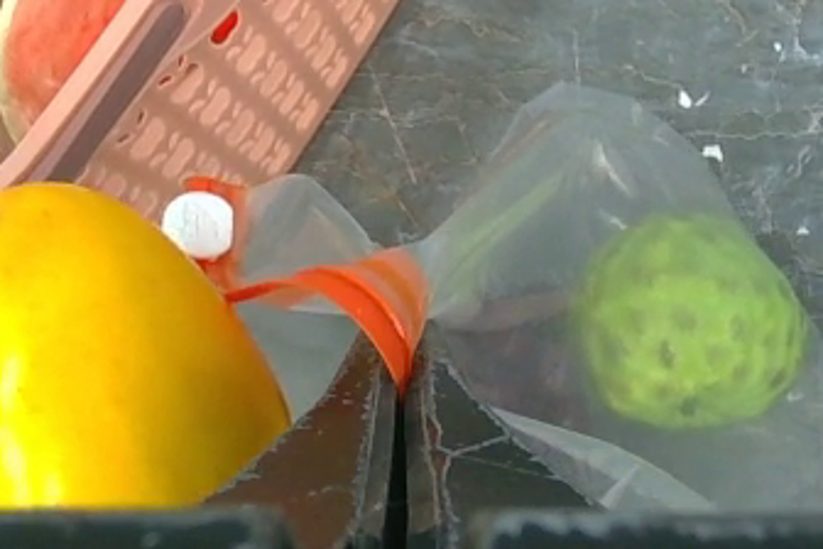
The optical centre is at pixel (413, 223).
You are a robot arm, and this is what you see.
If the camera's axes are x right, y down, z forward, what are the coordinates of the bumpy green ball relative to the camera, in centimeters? (9.9, 3.8, 33.7)
